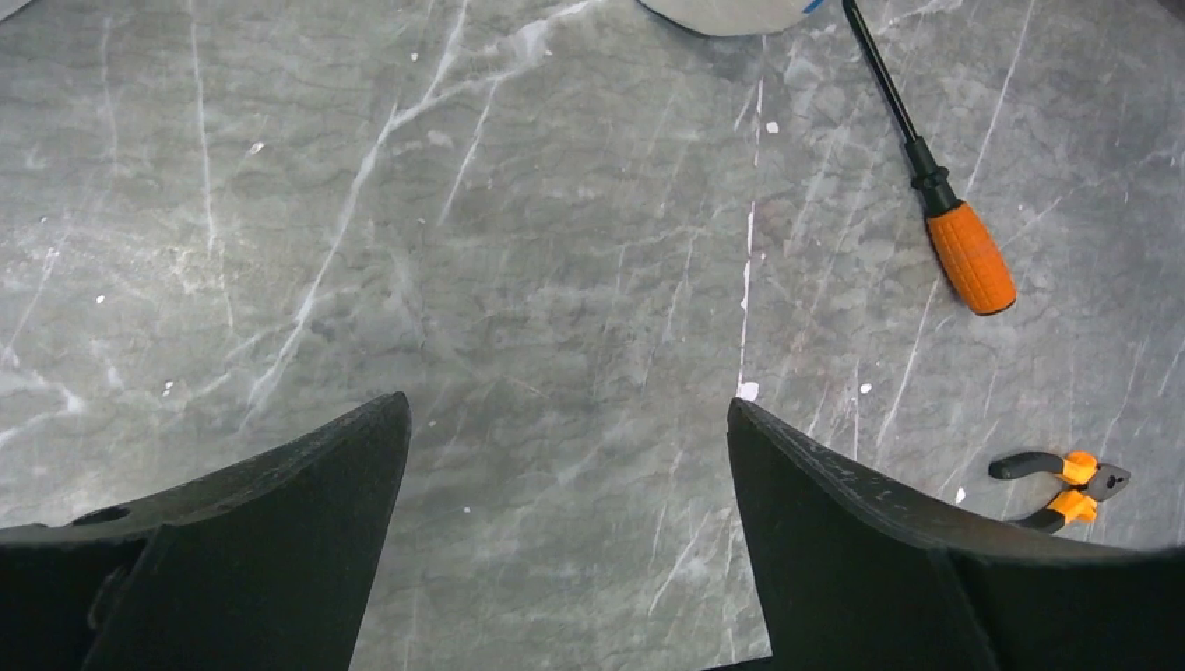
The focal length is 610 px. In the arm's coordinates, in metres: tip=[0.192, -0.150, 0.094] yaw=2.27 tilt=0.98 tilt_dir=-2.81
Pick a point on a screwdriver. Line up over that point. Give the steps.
Screwdriver: at (964, 245)
Going straight down, the gripper lands at: (467, 386)
Offset right in the image: about 0.259 m
Offset up in the image: about 0.069 m
Image right, in the arm's axes = (cos(yaw), sin(yaw)) = (cos(2.27), sin(2.27)) = (-0.644, 0.765)
Image up, in the arm's axes = (-sin(yaw), cos(yaw)) = (-0.765, -0.644)
Move = offset right * image right + offset up * image up = 0.259 * (-0.644, 0.765) + 0.069 * (-0.765, -0.644) = (-0.220, 0.154) m
Target = tip + move = (0.192, -0.150) + (-0.220, 0.154) = (-0.028, 0.004) m
Length of the move = sqrt((-0.220)^2 + 0.154^2) = 0.269 m
Lined up before the move (within 0.02 m)? 0.269 >= 0.02, so no
